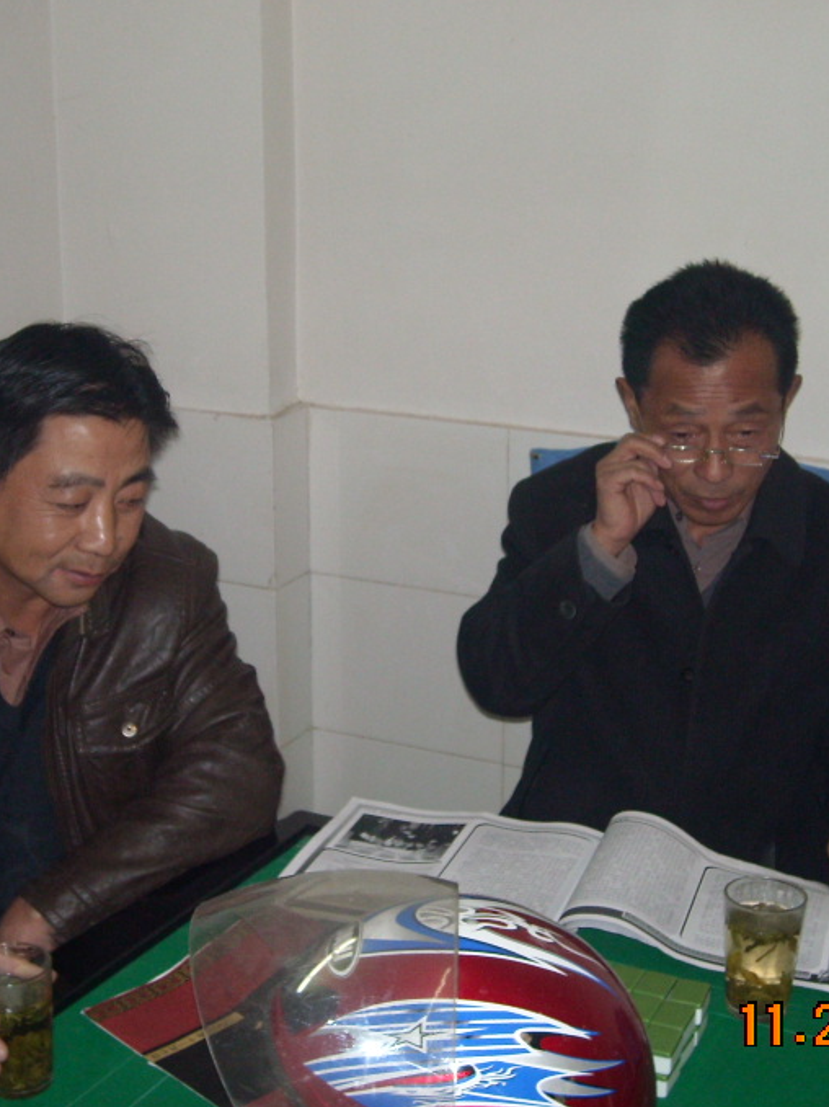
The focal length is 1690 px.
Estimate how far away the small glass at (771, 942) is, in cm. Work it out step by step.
Edge pixels: (763, 875), (763, 1011)
True size ≈ 12.1 cm
Apparent size = 1011 - 875 = 136 px
Depth = focal length × true size / apparent size = 1690 × 12.1 / 136 = 150.4 cm
